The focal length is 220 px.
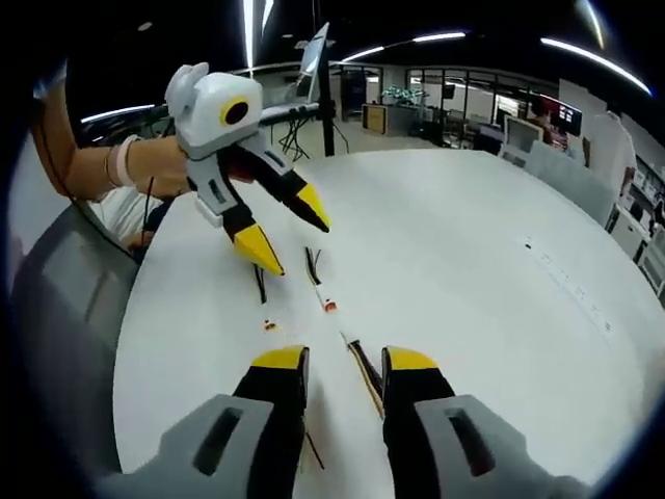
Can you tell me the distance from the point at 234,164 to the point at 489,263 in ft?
1.064

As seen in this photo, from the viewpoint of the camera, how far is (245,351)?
6.49 inches

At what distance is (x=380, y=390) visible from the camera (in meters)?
0.137

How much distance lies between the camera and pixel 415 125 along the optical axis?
428.4 centimetres

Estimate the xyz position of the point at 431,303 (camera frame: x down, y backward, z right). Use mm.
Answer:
(50, -200, 91)

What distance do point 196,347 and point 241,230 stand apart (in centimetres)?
12.4

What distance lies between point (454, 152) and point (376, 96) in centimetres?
561.1

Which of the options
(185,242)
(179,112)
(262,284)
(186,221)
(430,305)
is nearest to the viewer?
(179,112)

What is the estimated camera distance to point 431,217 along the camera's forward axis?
319 millimetres

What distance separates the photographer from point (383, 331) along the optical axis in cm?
18.1

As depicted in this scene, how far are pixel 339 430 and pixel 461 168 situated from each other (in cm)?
65.9

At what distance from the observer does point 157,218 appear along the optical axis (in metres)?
0.624

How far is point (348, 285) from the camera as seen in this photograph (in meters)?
0.223

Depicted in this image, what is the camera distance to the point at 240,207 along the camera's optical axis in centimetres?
17.0

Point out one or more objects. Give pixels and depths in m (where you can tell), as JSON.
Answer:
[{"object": "loose small connector", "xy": [269, 325], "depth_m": 0.186}, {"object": "striped cable", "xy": [367, 374]}, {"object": "dark cable", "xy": [260, 281]}, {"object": "red-white connector", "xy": [328, 305], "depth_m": 0.199}]

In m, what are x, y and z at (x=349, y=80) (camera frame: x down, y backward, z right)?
(-4.508, -4.432, 0.257)

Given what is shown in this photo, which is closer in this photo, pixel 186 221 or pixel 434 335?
pixel 434 335

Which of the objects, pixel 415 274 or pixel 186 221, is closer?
pixel 415 274
